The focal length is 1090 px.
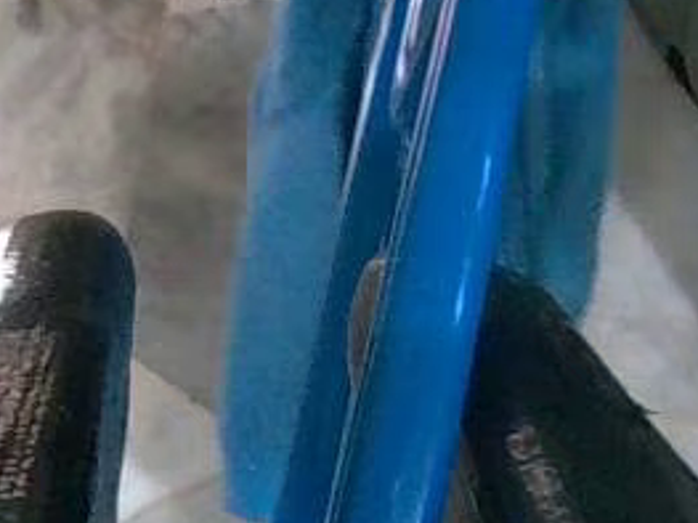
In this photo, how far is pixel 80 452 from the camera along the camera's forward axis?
0.217 ft

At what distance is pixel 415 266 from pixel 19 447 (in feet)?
0.09

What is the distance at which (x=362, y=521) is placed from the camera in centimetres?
7.0

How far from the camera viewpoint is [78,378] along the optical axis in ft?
0.23

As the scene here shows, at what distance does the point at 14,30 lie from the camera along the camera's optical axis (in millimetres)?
1128

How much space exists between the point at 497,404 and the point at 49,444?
0.03 metres

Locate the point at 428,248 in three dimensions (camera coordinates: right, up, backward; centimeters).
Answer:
(0.5, 0.1, -7.5)

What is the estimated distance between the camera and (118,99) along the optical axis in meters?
1.08

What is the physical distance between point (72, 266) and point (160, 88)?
1.04 metres

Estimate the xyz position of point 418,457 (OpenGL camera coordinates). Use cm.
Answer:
(0.4, -1.2, -7.1)

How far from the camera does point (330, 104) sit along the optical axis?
0.577 feet

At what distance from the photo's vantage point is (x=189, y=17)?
1147 mm

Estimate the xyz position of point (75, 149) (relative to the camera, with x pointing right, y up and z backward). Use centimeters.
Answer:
(-26.8, 11.0, -104.1)

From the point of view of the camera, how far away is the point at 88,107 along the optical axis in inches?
42.21

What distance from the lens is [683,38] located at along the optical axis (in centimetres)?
105.4
